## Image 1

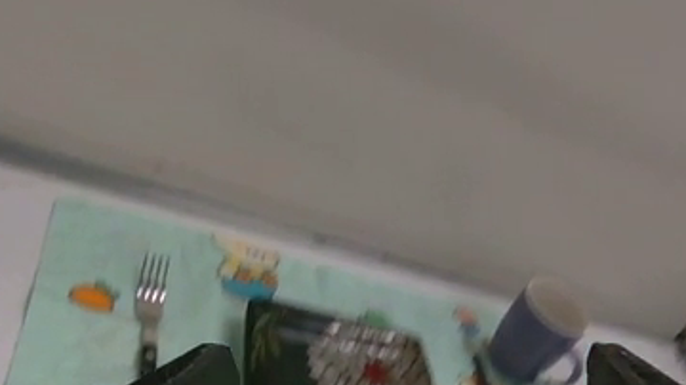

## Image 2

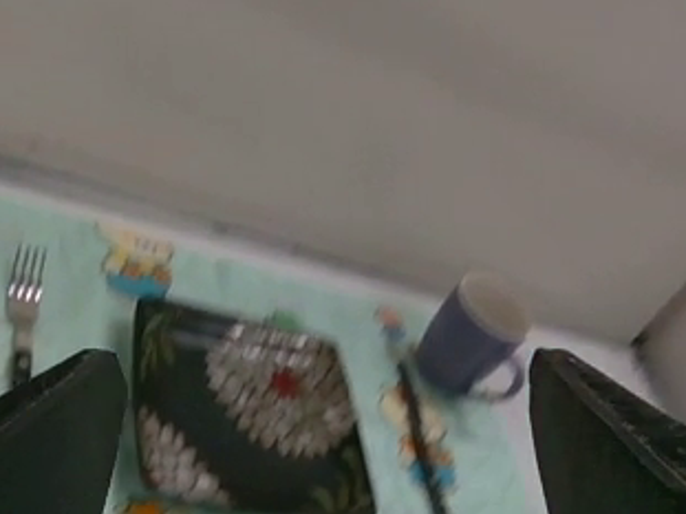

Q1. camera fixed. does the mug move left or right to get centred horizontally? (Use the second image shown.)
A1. left

